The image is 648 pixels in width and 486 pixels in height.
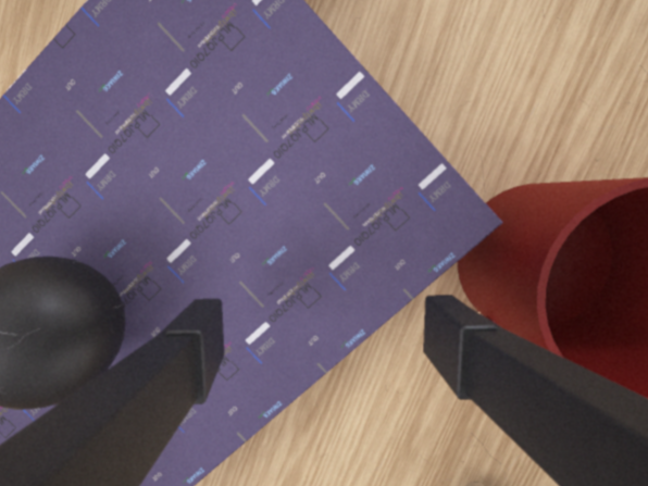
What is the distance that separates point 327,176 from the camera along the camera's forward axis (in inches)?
6.29

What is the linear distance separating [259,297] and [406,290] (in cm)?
6.5

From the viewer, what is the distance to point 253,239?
162 millimetres

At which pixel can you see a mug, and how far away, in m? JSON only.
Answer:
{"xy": [624, 278], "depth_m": 0.214}

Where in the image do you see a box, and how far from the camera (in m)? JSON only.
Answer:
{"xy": [186, 200], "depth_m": 0.159}

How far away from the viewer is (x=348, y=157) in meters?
0.16

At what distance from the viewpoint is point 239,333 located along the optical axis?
16.7 cm

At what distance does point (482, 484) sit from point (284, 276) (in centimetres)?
18.7

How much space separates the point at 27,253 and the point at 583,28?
304mm

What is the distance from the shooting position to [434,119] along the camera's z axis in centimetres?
21.3

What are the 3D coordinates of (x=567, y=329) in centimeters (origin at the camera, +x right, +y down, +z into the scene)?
(13.3, 4.9, 21.9)

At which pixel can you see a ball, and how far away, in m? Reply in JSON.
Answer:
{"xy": [35, 332], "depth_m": 0.112}

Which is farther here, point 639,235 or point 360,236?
point 639,235

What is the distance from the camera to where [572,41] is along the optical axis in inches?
8.30

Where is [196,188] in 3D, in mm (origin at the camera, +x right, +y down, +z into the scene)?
(-57, -24, 158)

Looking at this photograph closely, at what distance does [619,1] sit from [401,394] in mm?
247

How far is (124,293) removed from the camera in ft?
0.54

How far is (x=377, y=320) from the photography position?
0.554 feet
